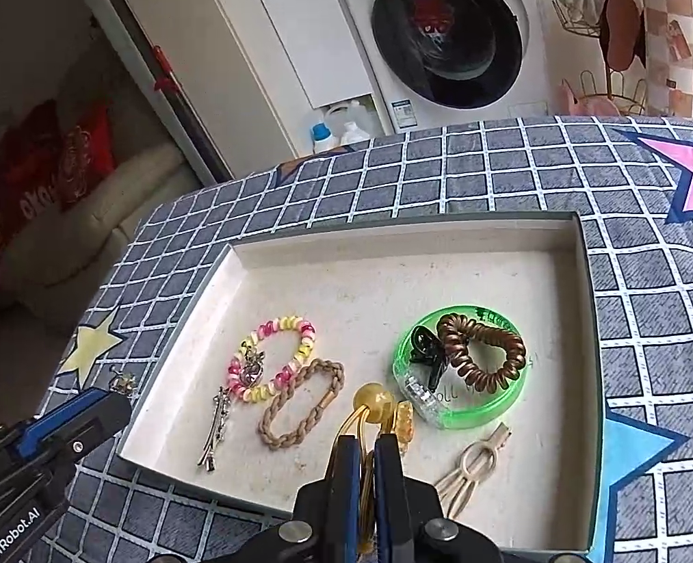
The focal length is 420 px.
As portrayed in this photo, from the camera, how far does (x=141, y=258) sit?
509mm

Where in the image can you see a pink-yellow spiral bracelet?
[278,355]

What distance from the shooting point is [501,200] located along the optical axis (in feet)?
1.088

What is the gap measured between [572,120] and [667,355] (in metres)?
0.296

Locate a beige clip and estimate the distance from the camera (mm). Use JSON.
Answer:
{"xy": [470, 468], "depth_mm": 187}

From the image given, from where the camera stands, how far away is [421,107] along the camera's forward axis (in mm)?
1345

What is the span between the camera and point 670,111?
716mm

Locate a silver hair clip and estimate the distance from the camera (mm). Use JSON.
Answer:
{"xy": [215, 430], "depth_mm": 263}

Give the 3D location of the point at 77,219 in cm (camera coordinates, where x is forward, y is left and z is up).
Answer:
(107.4, 80.3, 21.3)

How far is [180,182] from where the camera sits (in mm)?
1343

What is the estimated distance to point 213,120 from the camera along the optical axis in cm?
115.4

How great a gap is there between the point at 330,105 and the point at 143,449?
1.435 meters

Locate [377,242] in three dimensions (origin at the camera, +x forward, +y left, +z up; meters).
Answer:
(0.318, -0.024, 0.030)

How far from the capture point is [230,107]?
44.72 inches

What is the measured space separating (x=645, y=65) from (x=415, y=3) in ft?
2.161

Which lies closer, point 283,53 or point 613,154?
point 613,154

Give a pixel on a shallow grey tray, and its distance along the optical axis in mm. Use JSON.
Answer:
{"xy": [593, 369], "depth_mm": 180}

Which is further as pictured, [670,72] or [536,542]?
[670,72]

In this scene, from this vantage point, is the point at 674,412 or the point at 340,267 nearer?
the point at 674,412

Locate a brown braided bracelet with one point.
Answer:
[299, 413]

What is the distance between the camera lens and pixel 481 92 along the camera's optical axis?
1.131m

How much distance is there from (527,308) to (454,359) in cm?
6.9

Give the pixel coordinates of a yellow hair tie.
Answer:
(377, 406)
